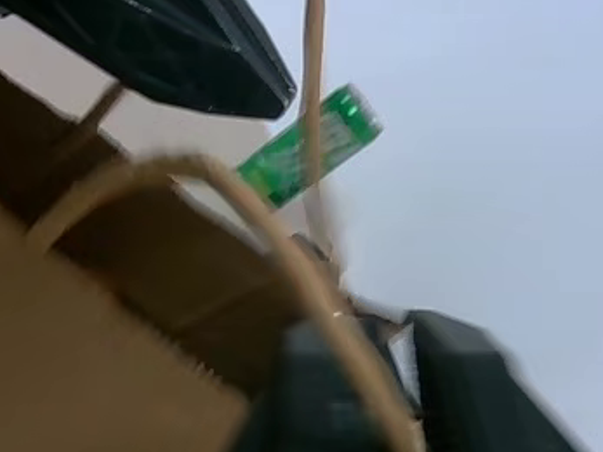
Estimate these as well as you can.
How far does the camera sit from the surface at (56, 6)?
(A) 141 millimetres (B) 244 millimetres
A
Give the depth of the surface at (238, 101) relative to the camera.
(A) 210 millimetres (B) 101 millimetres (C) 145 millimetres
C
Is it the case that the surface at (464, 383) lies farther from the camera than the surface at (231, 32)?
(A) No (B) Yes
A
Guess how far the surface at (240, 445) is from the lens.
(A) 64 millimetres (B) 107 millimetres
A
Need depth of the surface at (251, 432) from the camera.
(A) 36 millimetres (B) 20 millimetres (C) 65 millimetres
C
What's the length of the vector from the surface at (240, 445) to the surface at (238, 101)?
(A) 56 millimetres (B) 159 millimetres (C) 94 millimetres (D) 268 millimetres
C
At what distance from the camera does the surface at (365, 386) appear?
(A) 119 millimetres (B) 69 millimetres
B
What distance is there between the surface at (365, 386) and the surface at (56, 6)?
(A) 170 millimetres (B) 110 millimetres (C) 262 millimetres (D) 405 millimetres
B
